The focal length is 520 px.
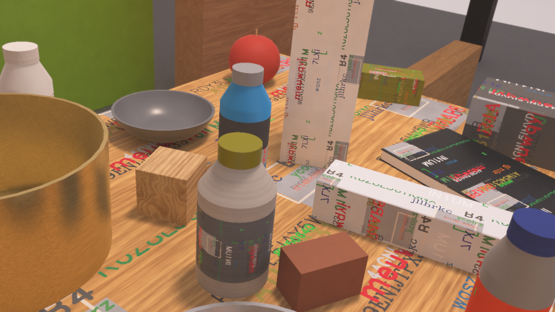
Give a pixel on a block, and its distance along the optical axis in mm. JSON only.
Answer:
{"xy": [321, 271], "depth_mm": 363}

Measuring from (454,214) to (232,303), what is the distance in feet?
0.689

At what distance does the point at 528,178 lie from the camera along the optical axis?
0.559 m

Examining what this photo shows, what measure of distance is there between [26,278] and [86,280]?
0.051 metres

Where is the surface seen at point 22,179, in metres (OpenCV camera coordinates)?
(-0.229, 0.021, 0.468)

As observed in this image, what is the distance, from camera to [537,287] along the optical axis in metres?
0.294

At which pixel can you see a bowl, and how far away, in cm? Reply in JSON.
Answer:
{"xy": [163, 114], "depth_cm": 63.4}

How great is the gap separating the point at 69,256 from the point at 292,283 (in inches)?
6.08

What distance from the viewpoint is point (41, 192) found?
1.040ft

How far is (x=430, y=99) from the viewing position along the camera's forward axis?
2.566 feet

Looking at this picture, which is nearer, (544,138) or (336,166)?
(336,166)

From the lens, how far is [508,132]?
61.7 cm

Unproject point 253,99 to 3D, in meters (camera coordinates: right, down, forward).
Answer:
(-0.023, -0.053, 0.488)

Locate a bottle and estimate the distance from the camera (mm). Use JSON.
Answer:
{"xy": [235, 219], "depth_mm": 347}

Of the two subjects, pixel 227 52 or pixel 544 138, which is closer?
pixel 544 138

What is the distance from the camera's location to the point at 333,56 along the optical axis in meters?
0.507

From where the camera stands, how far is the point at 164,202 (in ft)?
1.465

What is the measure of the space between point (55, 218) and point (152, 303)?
9.1cm

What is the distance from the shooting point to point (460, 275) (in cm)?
42.8

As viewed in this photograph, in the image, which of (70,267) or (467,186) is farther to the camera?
(467,186)
